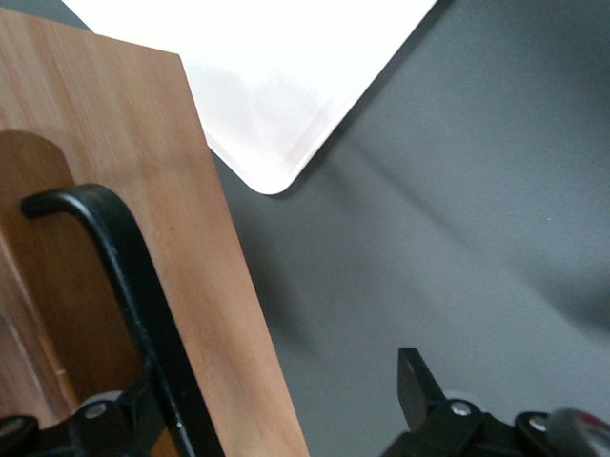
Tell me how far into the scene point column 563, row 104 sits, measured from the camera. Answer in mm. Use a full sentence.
Looking through the camera, point column 563, row 104 is about 264 mm away.

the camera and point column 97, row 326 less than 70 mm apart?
no

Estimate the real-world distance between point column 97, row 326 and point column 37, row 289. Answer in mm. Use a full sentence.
Measured point to point, point column 97, row 326 and point column 37, row 289 are 23 mm apart.

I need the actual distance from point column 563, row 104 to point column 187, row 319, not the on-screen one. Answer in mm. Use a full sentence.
Measured point to point, point column 563, row 104 and point column 187, row 319 are 290 mm apart.

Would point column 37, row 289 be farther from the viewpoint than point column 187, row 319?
no

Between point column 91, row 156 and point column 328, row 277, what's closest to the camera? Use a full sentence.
Between point column 91, row 156 and point column 328, row 277, the one more in the foreground is point column 91, row 156.

